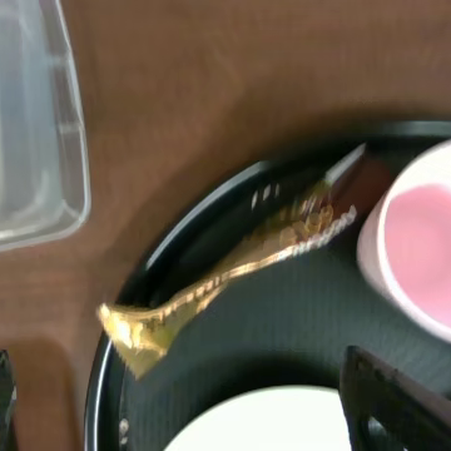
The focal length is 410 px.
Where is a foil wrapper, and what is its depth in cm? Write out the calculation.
Location: (342, 196)
Endpoints: (114, 345), (382, 166)
Span in pixels = √((382 − 114)² + (345 − 166)²) = 322 px
Physical span ≈ 17.1 cm
Distance = focal length × physical span ÷ span in pixels = 410 × 17.1 ÷ 322 = 21.8 cm
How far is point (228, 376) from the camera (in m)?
0.244
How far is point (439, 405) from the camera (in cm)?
6.5
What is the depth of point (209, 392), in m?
0.245
